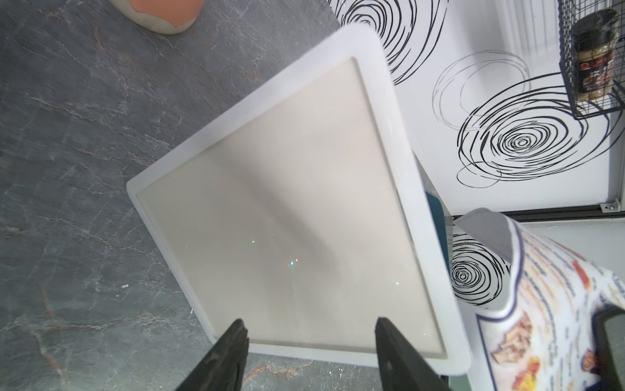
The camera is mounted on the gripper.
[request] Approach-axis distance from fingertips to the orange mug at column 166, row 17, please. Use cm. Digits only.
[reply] 18.5
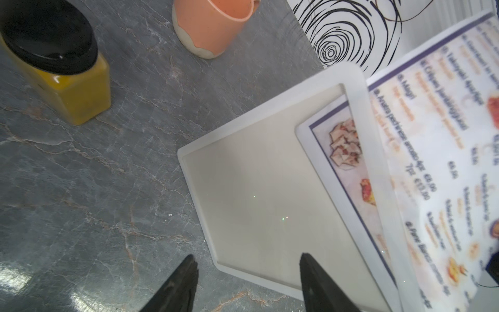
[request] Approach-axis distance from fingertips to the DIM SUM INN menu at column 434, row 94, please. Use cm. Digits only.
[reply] 4.9
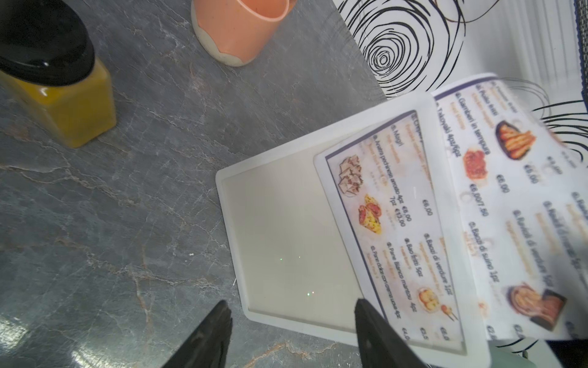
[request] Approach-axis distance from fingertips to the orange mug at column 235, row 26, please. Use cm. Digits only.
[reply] 19.7
